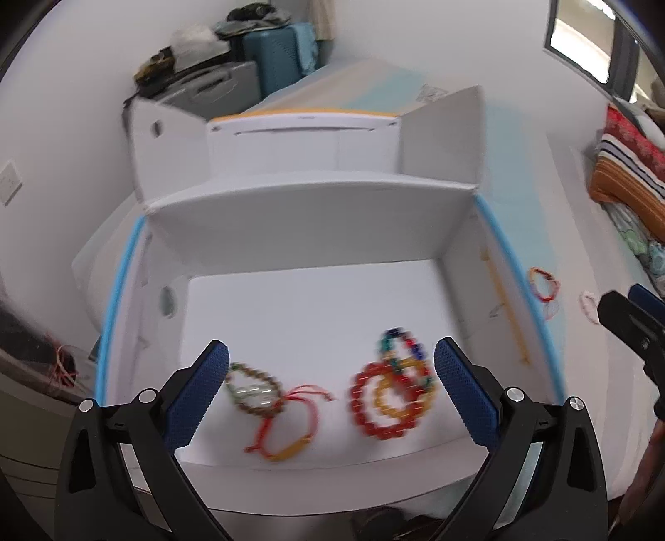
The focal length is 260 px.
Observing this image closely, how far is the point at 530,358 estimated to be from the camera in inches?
6.13

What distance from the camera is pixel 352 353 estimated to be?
25.0cm

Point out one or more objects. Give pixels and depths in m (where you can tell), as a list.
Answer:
- red cord bracelet (291,420)
- white open box (316,217): 0.240 m

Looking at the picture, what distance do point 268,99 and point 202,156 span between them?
0.542 meters

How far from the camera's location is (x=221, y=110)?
0.632 m

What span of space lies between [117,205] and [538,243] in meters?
1.182

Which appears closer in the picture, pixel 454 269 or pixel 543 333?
pixel 543 333

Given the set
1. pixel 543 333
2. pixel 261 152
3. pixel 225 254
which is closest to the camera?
pixel 543 333

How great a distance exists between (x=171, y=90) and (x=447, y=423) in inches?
36.17

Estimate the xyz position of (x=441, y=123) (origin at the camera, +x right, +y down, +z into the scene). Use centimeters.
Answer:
(14.5, -19.7, 27.1)

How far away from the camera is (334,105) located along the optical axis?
0.632 metres

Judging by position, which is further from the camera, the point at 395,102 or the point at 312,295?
the point at 395,102

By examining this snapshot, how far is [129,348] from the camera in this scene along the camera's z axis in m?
0.151

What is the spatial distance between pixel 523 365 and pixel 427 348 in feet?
0.360

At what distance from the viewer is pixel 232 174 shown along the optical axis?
1.290 ft

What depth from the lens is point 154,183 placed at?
8.09 inches

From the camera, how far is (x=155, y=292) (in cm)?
20.7

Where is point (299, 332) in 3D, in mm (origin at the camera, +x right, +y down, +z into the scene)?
(-33, 61, 261)
